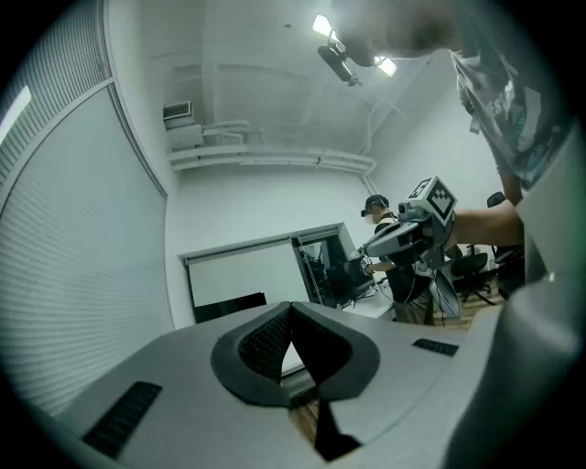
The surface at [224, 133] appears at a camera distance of 5 feet.
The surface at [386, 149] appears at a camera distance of 7 feet.
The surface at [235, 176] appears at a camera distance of 6 feet.
